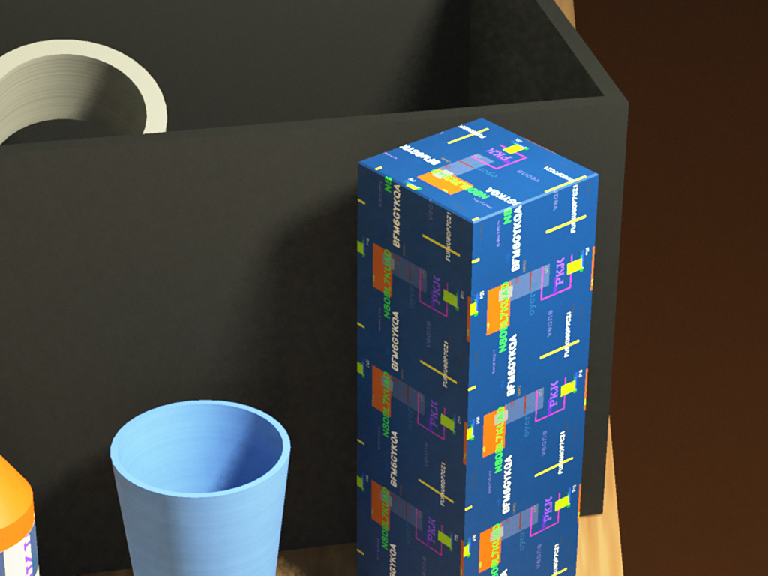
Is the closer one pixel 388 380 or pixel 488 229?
pixel 488 229

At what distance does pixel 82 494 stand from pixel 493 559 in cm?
19.5

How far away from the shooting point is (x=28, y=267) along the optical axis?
100.7 centimetres

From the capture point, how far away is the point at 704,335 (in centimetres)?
317.8

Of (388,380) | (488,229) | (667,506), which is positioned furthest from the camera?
(667,506)

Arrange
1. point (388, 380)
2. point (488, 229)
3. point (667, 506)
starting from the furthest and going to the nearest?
point (667, 506) → point (388, 380) → point (488, 229)

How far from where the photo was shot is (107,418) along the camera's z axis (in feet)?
3.45

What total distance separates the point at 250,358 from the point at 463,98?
0.30 m

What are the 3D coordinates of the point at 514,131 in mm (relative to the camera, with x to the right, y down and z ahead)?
(57, -69, 1025)

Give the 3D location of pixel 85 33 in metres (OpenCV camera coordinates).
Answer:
(-0.158, -0.135, 1.230)

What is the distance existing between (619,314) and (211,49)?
2.03 m

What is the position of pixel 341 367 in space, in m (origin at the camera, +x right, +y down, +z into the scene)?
(-0.019, 0.037, 1.065)

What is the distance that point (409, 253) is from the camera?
0.96 metres

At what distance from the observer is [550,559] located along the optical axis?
1044mm

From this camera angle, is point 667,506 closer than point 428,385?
No

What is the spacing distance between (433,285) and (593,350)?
0.16 m

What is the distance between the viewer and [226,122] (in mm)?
1272

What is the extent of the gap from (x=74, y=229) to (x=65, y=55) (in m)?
0.16

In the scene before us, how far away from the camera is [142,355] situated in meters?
1.04

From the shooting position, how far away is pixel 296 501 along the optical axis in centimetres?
109.5

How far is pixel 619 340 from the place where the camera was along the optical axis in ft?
10.38

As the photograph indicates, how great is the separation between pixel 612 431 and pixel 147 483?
1.98 meters
